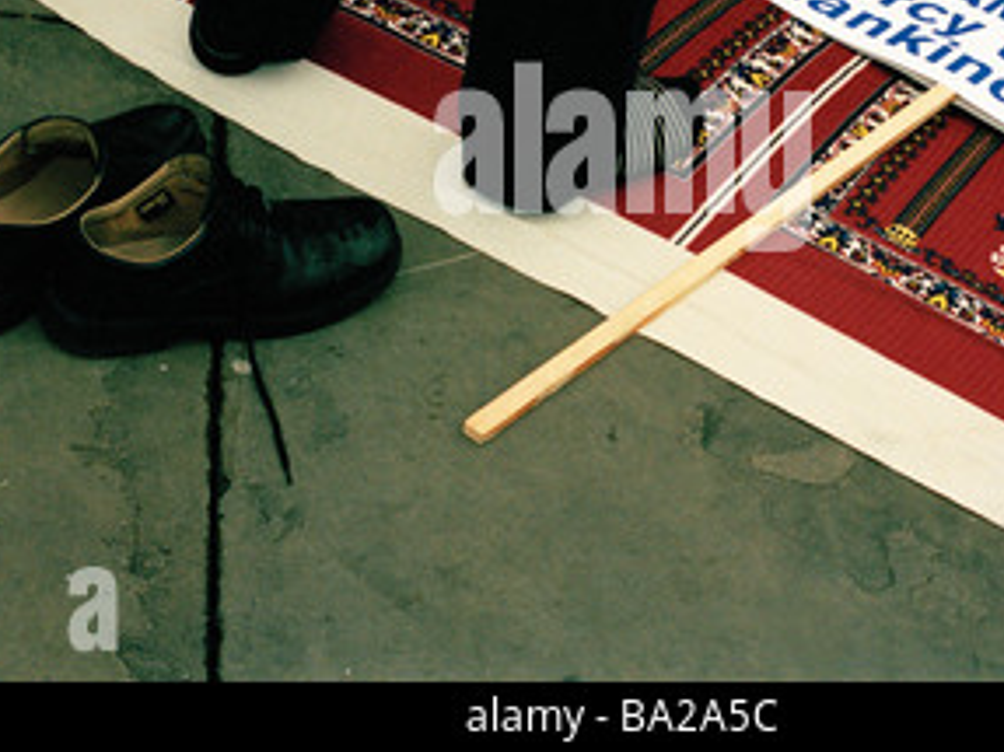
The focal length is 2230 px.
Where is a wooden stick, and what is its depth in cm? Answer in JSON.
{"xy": [701, 267], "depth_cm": 176.6}
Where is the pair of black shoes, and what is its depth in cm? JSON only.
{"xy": [145, 243], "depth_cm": 164.3}
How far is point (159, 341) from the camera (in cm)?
164.4
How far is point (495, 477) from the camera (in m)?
1.62
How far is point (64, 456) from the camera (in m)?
1.58
